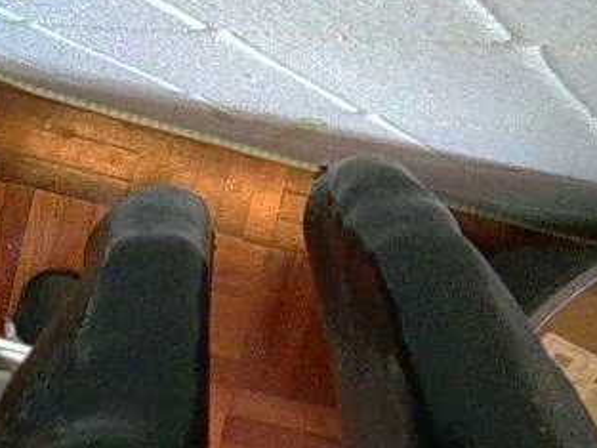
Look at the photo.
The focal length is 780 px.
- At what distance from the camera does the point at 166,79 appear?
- About 0.448 meters
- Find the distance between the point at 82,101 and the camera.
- About 0.645 meters
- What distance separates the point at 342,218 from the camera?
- About 0.083 meters
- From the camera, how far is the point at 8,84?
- About 0.635 meters
